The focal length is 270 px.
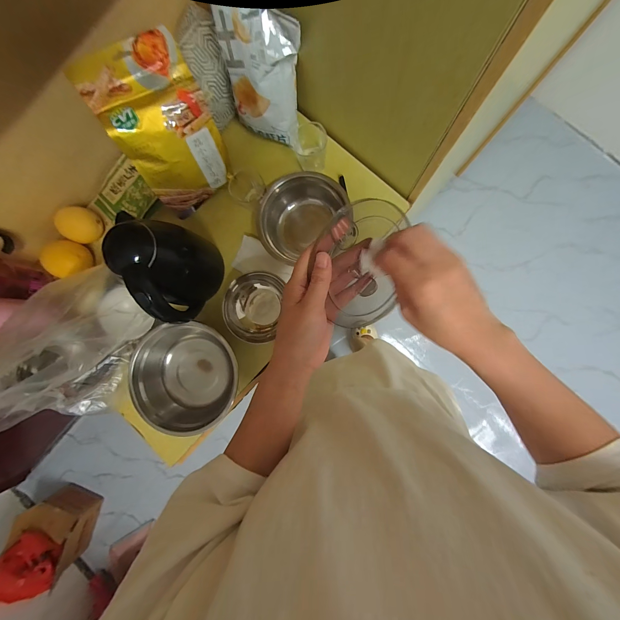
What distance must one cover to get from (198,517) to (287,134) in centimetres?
65.8

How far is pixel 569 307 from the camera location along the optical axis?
4.349 feet

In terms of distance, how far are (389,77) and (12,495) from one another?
261.0 cm

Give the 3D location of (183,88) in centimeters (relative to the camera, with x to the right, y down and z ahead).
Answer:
(-21.7, -38.1, 46.7)

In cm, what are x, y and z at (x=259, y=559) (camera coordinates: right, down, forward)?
(-3.6, 17.5, 19.1)

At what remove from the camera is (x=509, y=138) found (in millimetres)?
1303

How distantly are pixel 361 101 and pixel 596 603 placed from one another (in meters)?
0.625

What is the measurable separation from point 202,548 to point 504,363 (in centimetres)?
31.0

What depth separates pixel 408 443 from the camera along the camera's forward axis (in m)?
0.261

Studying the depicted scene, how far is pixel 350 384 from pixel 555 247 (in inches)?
59.00

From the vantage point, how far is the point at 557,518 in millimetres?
197

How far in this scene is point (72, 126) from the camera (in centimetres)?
58.5

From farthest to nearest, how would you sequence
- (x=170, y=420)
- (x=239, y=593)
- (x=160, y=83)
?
(x=170, y=420) > (x=160, y=83) > (x=239, y=593)

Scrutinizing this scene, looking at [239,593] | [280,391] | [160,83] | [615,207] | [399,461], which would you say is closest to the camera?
[239,593]

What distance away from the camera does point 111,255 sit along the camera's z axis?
43.5cm

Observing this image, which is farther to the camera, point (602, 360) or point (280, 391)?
point (602, 360)

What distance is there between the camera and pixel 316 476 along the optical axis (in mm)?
242

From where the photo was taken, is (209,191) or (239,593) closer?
(239,593)

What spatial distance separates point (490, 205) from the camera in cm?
131.4

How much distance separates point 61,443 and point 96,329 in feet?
5.303

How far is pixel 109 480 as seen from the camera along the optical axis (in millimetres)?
1559

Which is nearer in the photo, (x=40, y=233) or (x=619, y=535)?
(x=619, y=535)

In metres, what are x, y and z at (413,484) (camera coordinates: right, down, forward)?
(0.086, 0.144, 0.223)
